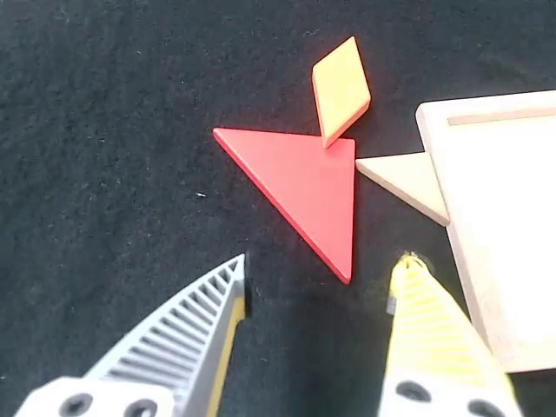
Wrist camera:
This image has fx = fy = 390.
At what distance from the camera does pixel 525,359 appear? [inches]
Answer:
That's 5.9 inches.
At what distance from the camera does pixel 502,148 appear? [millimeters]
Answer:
I'd say 185 millimeters.
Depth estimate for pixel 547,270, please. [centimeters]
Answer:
Looks like 16.4 centimeters.
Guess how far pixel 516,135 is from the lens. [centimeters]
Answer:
Around 18.8 centimeters.
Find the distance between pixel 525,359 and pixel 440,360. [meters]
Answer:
That's roughly 0.093 meters.
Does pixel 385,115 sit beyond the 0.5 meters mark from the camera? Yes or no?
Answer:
No.
